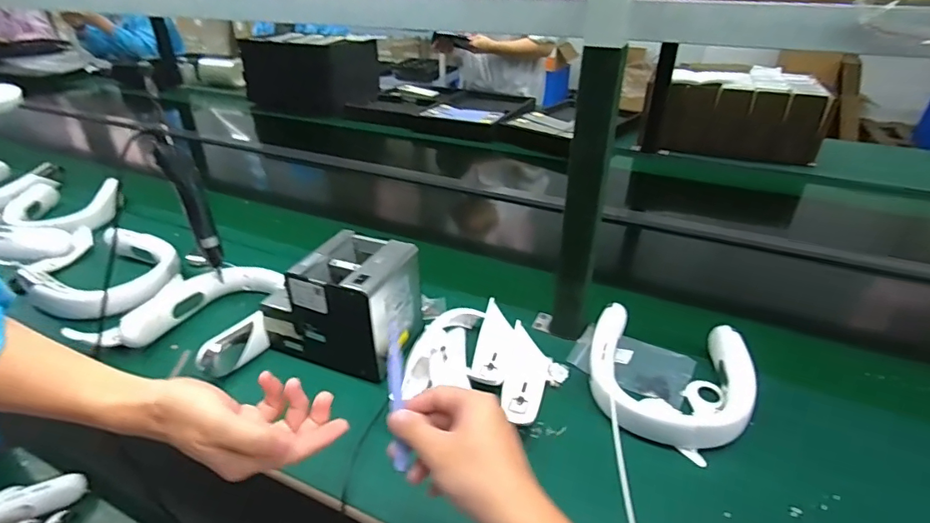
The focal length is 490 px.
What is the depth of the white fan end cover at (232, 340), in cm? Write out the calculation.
Edge pixels: (196, 369), (265, 328)
Physical span ≈ 10.7 cm
Span in pixels = √((265 - 196)² + (369 - 328)²) = 80 px
Depth = focal length × physical span / span in pixels = 490 × 10.7 / 80 = 65.5 cm
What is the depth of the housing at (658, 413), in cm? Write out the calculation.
Edge pixels: (589, 376), (756, 376)
Physical span ≈ 21.1 cm
Span in pixels = 756 - 589 = 167 px
Depth = focal length × physical span / span in pixels = 490 × 21.1 / 167 = 61.9 cm
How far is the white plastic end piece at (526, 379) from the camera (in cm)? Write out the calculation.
Edge pixels: (527, 332), (510, 422)
Physical span ≈ 12.0 cm
Span in pixels = √((527 - 510)² + (422 - 332)²) = 92 px
Depth = focal length × physical span / span in pixels = 490 × 12.0 / 92 = 63.9 cm
